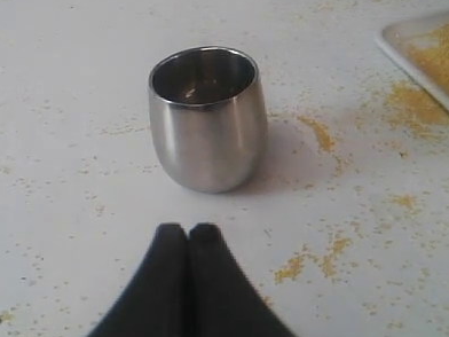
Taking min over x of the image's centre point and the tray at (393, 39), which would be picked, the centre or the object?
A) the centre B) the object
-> A) the centre
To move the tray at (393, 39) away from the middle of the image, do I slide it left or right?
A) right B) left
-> A) right
